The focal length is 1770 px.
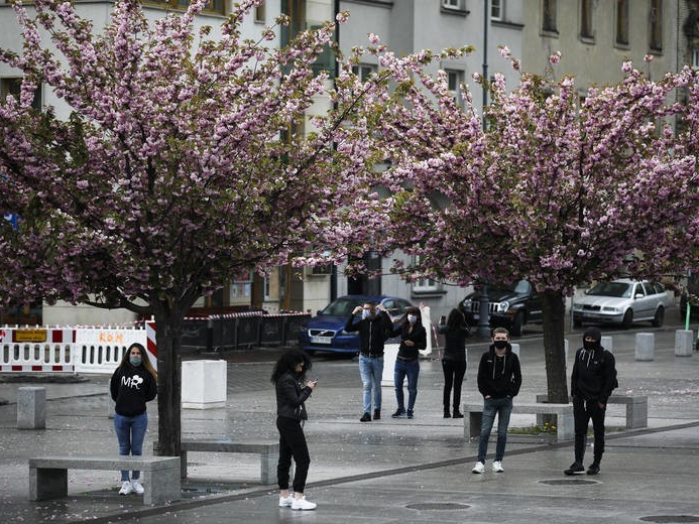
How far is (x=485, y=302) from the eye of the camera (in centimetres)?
5050

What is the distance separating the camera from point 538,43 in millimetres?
61975

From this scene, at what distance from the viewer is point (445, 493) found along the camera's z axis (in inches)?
673

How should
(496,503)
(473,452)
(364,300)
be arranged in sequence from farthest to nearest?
(364,300) → (473,452) → (496,503)

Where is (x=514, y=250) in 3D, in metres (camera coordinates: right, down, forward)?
(2.09, -0.15, 22.29)

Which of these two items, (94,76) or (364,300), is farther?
(364,300)

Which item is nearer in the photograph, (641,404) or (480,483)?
(480,483)

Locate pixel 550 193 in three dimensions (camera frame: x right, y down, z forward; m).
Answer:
(2.55, -0.87, 22.48)

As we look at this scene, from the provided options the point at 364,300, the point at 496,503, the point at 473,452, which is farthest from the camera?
the point at 364,300

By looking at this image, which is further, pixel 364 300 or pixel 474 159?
pixel 364 300

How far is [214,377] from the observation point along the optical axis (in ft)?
94.9

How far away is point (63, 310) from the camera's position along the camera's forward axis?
45.0 meters

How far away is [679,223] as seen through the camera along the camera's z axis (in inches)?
897

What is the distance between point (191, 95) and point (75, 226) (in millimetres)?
1810

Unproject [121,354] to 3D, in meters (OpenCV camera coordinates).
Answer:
(-4.54, 1.84, 35.32)

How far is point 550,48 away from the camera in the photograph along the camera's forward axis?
62.7 meters

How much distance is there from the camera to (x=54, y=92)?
1712 cm

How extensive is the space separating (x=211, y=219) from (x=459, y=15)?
40.7 metres

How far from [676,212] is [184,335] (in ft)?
69.6

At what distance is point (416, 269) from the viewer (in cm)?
2381

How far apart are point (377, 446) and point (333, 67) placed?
2939cm

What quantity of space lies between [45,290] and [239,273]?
2002 millimetres

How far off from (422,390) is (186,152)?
1635 centimetres
